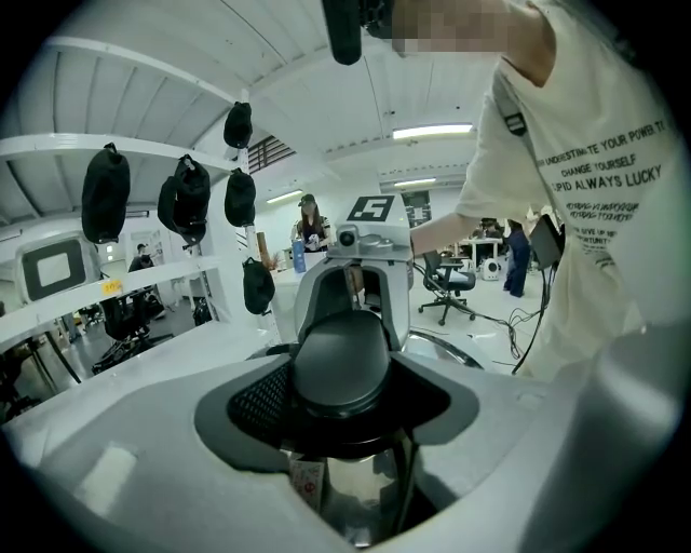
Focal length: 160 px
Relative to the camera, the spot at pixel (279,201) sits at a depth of 4.559 m.
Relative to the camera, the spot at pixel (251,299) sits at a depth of 0.663 m.
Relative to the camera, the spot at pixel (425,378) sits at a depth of 0.069 m.
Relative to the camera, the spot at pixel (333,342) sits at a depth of 0.108 m.
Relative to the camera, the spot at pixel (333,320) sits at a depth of 0.124 m.
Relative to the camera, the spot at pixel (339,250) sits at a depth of 0.189 m.
